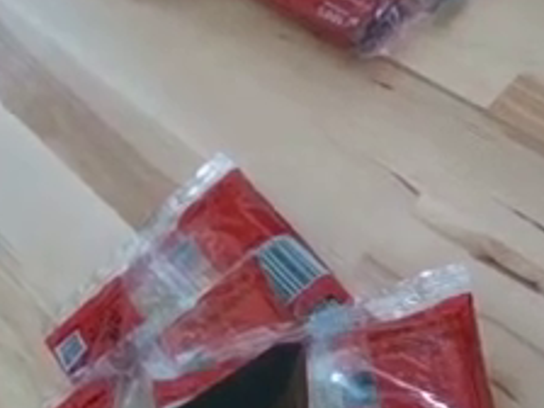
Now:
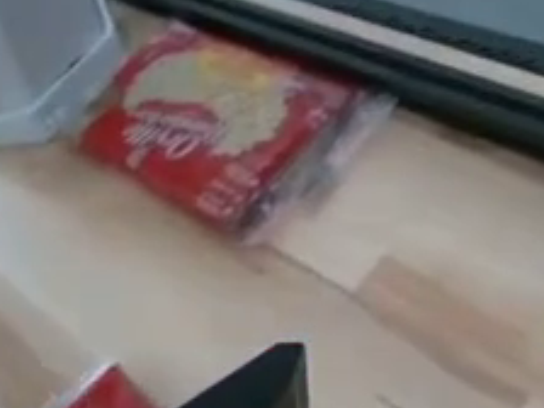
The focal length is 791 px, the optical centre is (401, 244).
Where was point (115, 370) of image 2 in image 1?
[235, 173]
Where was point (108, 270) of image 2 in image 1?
[220, 80]
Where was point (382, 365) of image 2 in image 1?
[518, 180]
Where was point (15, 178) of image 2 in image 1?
out of view
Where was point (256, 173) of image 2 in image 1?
out of view
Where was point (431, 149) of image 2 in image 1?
out of view
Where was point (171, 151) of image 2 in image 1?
out of view
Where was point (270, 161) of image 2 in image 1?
out of view
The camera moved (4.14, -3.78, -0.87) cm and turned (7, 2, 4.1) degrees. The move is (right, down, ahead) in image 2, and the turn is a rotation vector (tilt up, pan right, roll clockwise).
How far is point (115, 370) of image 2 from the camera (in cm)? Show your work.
In image 1: (235, 173)
Lens distortion: small
Without the rotation = (235, 173) rotated by (-7, -2, -4.1) degrees = (205, 283)
Shift in x = 205 - 115 = 90 px
Pixels from centre = 205 - 401 = -196 px
Depth = (focal length * move right - pixels from centre * move ahead) / shift = (791 * 4.14 - (-196) * (-0.87)) / 90 = (3274.74 - 170.52) / 90 = 3104.22 / 90 = 34.5 cm
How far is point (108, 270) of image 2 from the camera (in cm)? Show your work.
In image 1: (220, 80)
Lens distortion: small
Without the rotation = (220, 80) rotated by (-7, -2, -4.1) degrees = (186, 192)
Shift in x = 186 - 108 = 78 px
Pixels from centre = 186 - 401 = -215 px
Depth = (focal length * move right - pixels from centre * move ahead) / shift = (791 * 4.14 - (-215) * (-0.87)) / 78 = (3274.74 - 187.05) / 78 = 3087.69 / 78 = 39.6 cm
